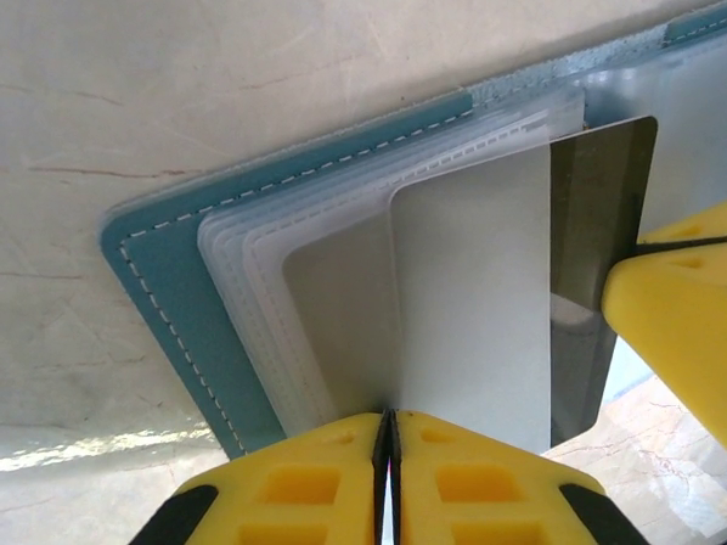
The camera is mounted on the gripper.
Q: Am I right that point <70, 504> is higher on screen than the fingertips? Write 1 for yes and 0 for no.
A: 0
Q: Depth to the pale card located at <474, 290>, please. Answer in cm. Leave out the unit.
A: 8.6
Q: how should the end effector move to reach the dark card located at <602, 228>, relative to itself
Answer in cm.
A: right by 4.2, up by 3.7, forward by 1.7
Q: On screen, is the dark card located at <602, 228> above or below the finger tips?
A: above
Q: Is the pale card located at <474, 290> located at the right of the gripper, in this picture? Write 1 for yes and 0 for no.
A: 1
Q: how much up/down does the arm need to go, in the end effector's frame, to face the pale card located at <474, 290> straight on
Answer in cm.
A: up by 2.9
